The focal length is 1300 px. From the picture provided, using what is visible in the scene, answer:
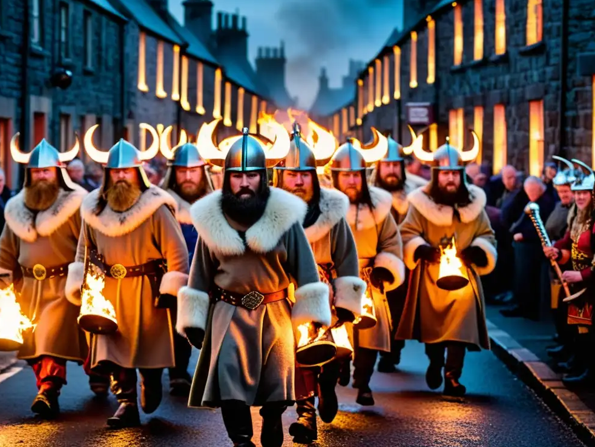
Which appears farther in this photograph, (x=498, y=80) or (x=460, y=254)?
(x=498, y=80)

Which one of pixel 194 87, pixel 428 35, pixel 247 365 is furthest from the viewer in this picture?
pixel 194 87

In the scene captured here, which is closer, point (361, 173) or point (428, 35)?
point (361, 173)

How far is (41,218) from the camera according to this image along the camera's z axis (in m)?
9.93

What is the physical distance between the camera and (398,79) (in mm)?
43117

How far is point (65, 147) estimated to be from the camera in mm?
27068

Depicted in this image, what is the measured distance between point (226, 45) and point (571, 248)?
69.1 meters

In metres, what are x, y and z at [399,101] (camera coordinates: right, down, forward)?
(3.39, -4.04, 43.05)

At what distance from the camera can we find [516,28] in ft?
79.5

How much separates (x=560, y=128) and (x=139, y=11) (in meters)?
21.2

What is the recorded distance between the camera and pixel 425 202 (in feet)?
36.4

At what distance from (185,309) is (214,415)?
2.37 m

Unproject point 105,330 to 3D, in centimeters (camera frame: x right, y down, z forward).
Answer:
(-135, 75, 918)

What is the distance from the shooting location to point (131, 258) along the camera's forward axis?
9.40 metres

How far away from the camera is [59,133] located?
83.3 ft

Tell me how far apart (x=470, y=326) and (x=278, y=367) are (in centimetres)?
356

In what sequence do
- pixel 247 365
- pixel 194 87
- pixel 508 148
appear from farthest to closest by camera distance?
pixel 194 87 > pixel 508 148 > pixel 247 365

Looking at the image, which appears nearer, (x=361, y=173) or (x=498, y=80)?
(x=361, y=173)

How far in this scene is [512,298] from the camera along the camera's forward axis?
18.2 metres

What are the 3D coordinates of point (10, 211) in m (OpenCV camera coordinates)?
(-2.22, -0.10, 10.06)

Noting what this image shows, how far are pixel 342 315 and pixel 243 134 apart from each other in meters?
1.40

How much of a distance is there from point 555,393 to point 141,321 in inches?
130

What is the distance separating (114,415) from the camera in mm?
9270
